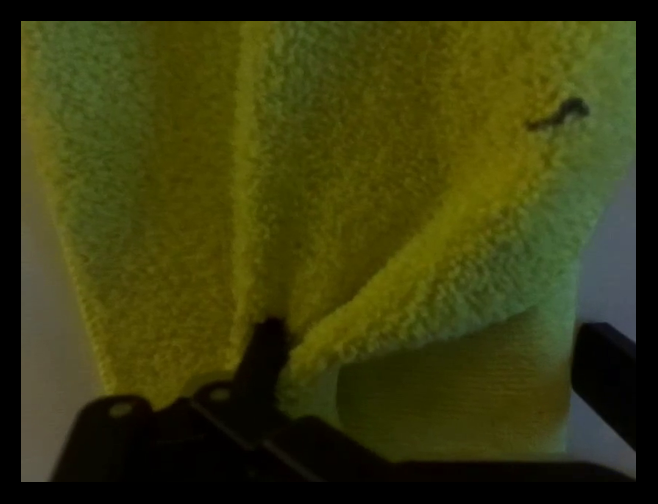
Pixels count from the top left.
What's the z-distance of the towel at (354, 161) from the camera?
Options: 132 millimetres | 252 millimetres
132 millimetres
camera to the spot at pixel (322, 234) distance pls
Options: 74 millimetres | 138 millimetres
138 millimetres
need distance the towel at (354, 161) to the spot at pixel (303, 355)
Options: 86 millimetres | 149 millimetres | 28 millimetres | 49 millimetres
49 millimetres
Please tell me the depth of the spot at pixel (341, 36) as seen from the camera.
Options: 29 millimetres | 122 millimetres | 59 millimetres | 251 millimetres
122 millimetres
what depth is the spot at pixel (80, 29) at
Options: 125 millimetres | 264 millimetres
125 millimetres
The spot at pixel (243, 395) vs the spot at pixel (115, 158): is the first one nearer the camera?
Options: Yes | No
Yes
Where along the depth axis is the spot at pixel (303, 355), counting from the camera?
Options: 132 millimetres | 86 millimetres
132 millimetres
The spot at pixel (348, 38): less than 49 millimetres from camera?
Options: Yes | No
No
